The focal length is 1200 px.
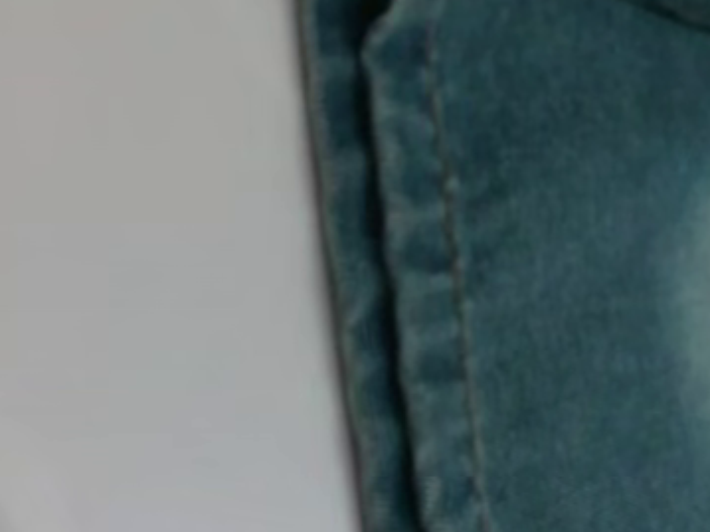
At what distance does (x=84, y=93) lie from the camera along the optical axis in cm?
15.8

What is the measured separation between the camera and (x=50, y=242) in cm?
15.2

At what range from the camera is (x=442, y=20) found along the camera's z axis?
0.652ft

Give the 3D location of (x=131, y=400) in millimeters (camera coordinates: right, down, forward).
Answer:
(-29, 18, 157)

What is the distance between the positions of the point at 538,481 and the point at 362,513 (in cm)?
3.8

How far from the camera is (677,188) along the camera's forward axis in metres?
0.245

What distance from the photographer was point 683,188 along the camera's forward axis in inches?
9.73

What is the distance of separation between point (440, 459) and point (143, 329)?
57 mm

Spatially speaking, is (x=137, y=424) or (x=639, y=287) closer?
(x=137, y=424)

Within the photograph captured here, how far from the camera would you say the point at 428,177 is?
0.195 metres

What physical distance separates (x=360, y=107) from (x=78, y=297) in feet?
0.191

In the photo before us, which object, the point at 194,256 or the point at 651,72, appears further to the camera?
the point at 651,72

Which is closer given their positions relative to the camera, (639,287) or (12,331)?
(12,331)

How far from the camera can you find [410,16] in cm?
19.2

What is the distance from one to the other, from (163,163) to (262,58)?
0.025 metres

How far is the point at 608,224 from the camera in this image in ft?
0.746

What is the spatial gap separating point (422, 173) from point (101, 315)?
62 millimetres

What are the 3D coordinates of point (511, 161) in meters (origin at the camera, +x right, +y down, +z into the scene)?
(0.027, -0.018, 0.210)

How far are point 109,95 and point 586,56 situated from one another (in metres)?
0.103

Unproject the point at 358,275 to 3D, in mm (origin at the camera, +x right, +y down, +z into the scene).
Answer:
(1, 2, 186)

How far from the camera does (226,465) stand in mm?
167
